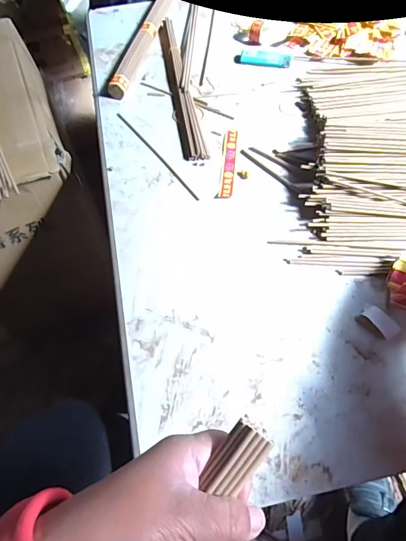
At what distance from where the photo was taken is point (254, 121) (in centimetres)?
56.7

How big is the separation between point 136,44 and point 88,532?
2.099ft

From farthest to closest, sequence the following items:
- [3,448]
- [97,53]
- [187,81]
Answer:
[97,53] → [187,81] → [3,448]

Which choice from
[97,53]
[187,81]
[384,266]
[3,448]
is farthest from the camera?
[97,53]

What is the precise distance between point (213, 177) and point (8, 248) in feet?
1.221

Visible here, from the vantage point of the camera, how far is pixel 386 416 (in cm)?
36.5

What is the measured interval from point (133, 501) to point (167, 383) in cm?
17.3

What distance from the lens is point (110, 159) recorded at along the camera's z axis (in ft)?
1.770

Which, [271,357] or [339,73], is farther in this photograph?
[339,73]

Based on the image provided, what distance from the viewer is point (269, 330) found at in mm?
411

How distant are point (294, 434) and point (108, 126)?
45.5 centimetres

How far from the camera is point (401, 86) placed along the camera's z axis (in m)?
0.568

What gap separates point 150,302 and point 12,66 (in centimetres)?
54.7

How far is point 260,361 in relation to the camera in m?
0.397

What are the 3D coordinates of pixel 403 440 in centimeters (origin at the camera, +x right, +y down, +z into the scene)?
(17.4, 14.7, 35.5)

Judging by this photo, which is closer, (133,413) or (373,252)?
(133,413)

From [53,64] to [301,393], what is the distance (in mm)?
1228

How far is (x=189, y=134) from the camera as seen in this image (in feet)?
1.802

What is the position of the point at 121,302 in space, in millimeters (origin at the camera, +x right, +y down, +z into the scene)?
(-87, 34, 435)

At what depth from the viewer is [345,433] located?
0.361 metres

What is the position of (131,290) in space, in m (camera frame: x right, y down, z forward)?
(-0.077, 0.022, 0.438)

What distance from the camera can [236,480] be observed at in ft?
0.769
